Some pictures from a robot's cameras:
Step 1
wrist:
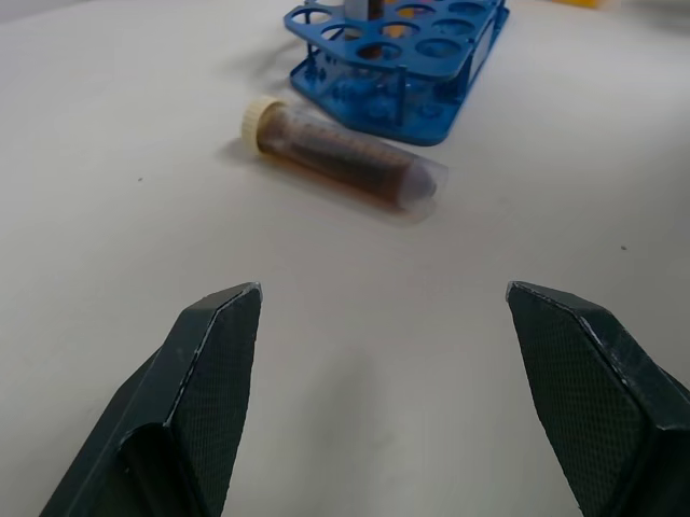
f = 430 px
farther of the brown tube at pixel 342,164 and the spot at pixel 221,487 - The brown tube at pixel 342,164
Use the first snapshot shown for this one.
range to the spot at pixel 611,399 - 64 mm
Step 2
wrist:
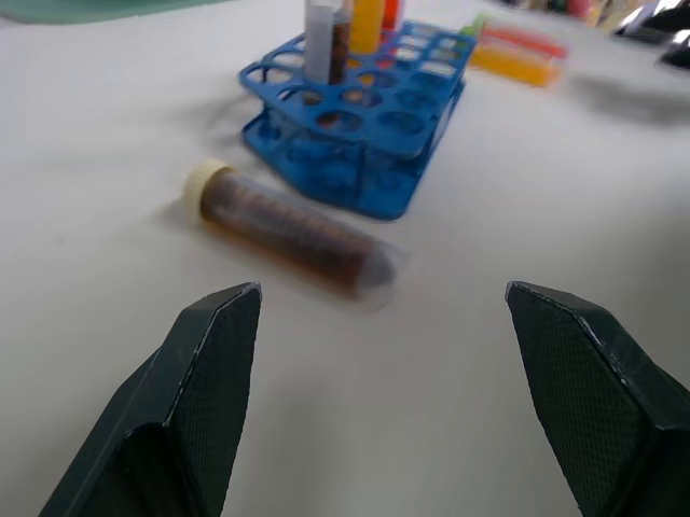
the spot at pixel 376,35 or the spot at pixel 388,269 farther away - The spot at pixel 376,35
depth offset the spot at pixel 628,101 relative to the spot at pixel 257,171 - 168 mm
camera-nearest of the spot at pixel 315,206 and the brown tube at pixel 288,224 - The brown tube at pixel 288,224
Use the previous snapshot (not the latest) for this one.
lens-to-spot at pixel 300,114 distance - 243 mm
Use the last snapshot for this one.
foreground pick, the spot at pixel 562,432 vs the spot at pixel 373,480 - The spot at pixel 562,432
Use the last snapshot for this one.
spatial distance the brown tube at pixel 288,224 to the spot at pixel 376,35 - 202 mm
